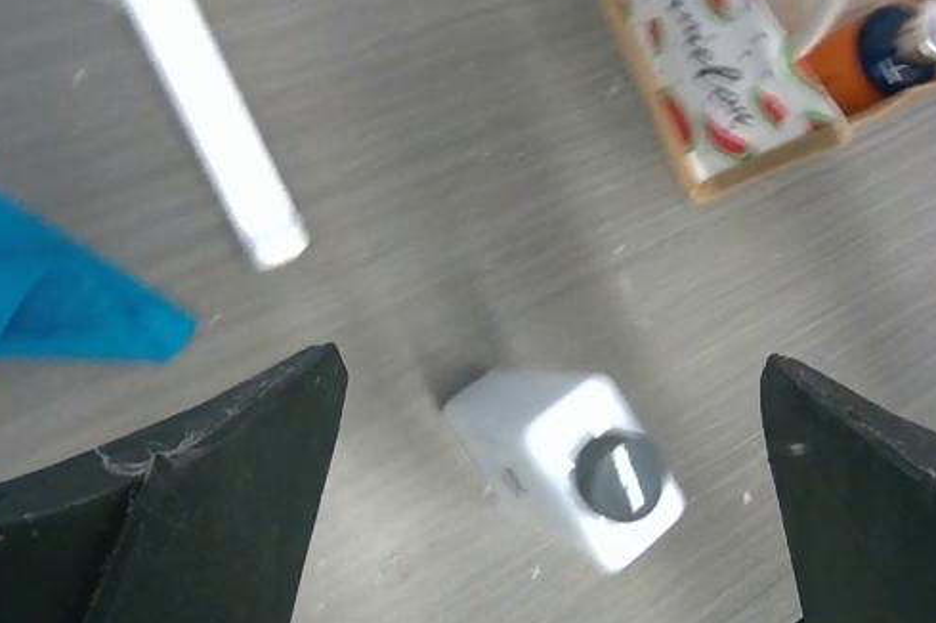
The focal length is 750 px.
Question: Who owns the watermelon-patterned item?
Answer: Can't tell from the photo.

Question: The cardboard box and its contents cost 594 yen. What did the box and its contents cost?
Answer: They cost 594 yen.

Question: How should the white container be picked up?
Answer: Grip its opposite sides gently, keeping it upright.

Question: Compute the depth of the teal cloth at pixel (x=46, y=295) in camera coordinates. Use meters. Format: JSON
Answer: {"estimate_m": 0.370}

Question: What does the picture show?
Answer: Two dark gripper fingers are over a grey surface with a white block-shaped container with a round grey top, a white stick-like object, something blue, and a cardboard box of items.

